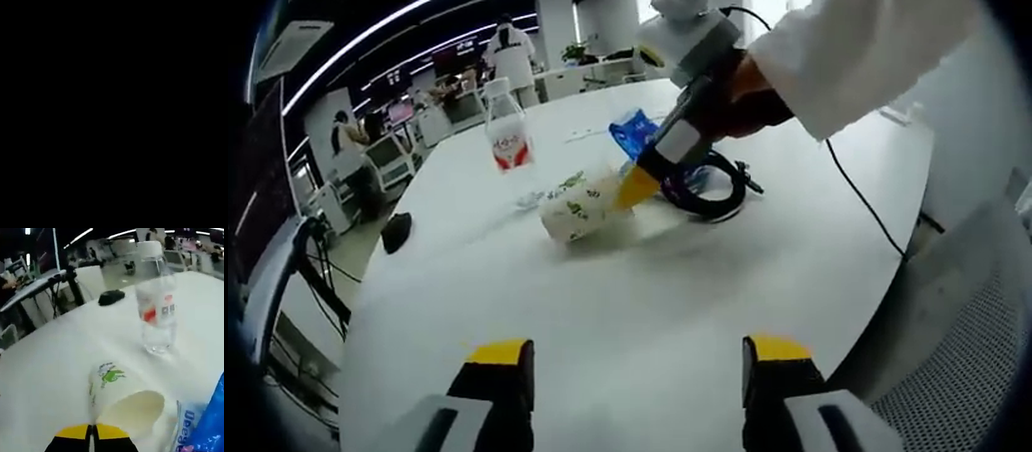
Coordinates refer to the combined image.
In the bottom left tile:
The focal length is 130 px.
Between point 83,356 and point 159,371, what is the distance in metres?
0.146

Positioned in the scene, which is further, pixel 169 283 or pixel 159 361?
pixel 159 361

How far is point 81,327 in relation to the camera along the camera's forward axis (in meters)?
0.359

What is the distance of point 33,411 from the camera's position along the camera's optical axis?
174 mm

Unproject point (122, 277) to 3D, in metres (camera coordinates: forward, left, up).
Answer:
(3.732, -0.382, 1.893)

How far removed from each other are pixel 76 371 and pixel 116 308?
0.802 feet

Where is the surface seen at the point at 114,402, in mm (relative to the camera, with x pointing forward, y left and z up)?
(93, -3, -46)

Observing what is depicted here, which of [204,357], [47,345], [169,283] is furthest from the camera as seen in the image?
[47,345]

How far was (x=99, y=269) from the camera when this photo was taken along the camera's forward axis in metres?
1.703

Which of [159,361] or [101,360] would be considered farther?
[101,360]

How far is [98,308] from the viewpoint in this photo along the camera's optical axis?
17.20 inches

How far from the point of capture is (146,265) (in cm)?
15.2

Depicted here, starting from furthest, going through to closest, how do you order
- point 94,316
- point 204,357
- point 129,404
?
point 94,316
point 204,357
point 129,404

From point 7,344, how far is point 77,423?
4.524 ft

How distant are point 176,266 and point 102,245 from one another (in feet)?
10.483

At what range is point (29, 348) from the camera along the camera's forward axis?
339 millimetres

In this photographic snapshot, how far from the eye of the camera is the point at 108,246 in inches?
160.50

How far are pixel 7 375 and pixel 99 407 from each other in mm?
313

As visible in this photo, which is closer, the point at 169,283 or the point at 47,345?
the point at 169,283

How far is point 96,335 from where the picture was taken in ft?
1.024

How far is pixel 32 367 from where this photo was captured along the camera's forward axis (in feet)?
0.878

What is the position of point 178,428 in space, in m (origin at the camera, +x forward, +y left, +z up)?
(0.108, -0.076, -0.089)

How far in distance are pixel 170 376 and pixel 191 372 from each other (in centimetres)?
3.8
